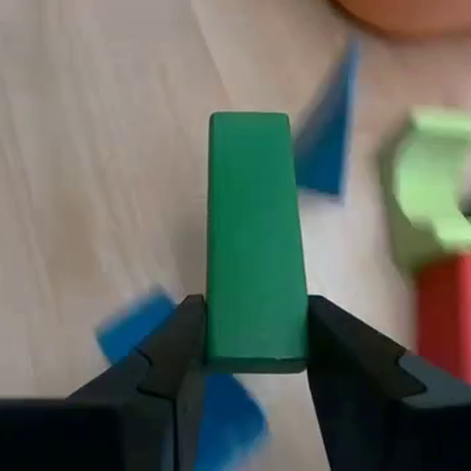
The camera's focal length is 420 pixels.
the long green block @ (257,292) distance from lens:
9.9 centimeters.
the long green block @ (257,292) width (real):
2.3 centimeters.
